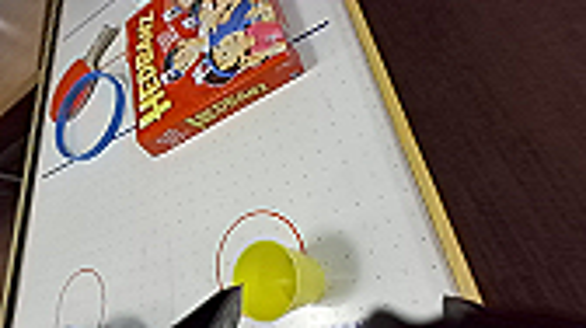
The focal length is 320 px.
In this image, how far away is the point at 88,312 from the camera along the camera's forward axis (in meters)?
0.484

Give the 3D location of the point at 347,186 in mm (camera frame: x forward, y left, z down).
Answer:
(353, -61, 26)

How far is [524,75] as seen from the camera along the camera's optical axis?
3.266 ft

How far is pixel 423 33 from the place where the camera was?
120.1 cm

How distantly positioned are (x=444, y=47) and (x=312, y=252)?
1.091m

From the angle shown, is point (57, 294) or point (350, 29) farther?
point (57, 294)

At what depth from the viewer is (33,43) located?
39.68 inches

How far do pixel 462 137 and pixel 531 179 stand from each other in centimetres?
22.4

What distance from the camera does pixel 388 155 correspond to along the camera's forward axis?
34.1cm

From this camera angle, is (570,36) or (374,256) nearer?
(374,256)

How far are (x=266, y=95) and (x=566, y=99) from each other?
971mm

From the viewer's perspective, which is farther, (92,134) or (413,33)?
(413,33)

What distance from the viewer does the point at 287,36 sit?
0.423 metres

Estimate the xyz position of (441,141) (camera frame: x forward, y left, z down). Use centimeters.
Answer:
(105.3, -49.8, -7.6)

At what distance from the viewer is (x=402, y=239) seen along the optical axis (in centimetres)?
31.0

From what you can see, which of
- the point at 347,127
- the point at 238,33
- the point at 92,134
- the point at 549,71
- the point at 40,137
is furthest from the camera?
the point at 549,71

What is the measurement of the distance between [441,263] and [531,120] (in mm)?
911

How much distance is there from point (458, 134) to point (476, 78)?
20.5cm

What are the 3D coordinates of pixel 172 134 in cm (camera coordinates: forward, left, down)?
(47.4, 18.0, -4.5)

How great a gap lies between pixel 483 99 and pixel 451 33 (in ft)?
0.967

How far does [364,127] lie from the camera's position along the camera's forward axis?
36.5cm

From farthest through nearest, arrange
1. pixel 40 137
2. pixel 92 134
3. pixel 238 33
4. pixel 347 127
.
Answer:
1. pixel 40 137
2. pixel 92 134
3. pixel 238 33
4. pixel 347 127

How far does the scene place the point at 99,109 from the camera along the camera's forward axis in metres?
0.660
